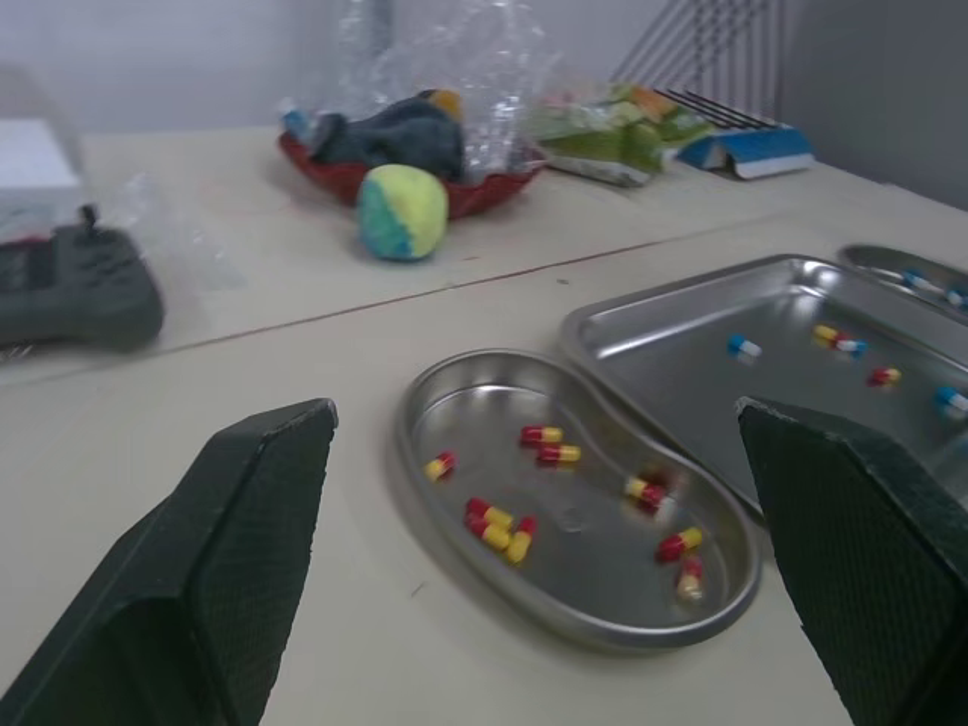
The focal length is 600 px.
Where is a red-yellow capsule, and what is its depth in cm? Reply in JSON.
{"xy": [495, 536], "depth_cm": 24.5}
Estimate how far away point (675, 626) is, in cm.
20.3
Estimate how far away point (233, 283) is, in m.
0.390
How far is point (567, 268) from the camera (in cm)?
47.2
